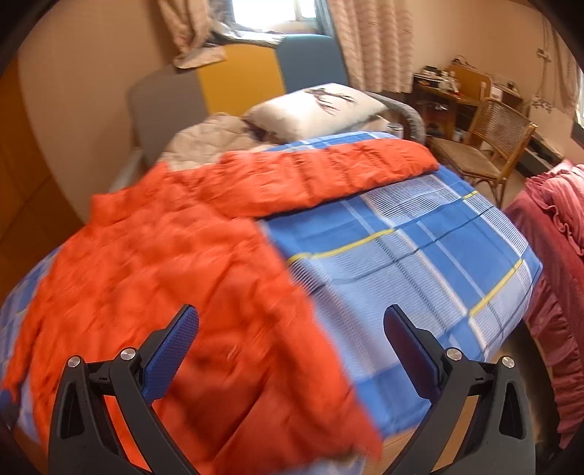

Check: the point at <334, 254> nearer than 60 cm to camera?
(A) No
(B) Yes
B
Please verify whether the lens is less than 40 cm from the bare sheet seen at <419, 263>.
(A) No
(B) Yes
B
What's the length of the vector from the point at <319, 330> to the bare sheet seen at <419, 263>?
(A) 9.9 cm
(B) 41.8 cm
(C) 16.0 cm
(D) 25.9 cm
C
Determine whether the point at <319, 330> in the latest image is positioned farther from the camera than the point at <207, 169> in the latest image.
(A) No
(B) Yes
A
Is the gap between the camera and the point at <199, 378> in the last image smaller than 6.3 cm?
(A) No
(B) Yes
A
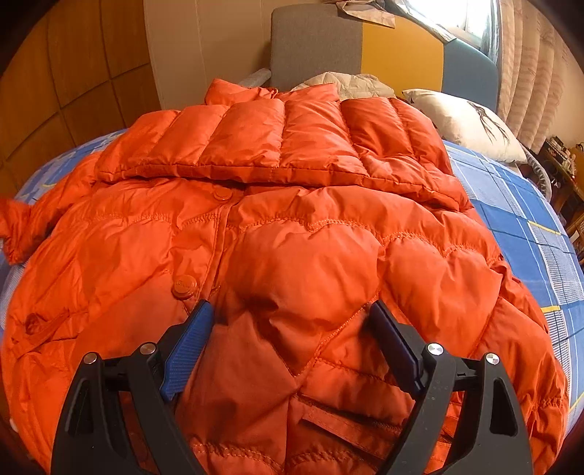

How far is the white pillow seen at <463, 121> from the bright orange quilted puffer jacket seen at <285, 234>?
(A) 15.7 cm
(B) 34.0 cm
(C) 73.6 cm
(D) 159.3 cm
C
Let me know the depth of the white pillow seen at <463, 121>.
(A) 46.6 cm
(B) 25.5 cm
A
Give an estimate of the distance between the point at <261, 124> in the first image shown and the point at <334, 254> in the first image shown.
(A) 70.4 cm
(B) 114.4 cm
A
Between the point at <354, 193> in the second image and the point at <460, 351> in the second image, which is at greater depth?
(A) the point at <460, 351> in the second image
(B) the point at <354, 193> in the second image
B
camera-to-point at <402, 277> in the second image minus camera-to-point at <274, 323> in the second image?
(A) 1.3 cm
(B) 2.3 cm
B
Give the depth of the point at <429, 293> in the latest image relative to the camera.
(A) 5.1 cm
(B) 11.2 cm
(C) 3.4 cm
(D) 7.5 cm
B
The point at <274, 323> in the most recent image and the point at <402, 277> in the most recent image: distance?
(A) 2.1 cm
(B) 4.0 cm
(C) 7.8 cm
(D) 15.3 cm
C
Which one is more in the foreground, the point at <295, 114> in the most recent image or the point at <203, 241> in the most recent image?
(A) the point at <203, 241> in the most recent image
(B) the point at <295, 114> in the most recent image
A
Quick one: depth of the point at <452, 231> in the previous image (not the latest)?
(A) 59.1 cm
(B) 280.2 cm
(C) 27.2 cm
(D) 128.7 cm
C
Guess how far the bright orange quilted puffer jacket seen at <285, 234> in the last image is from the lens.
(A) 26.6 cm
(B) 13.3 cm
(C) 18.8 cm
B
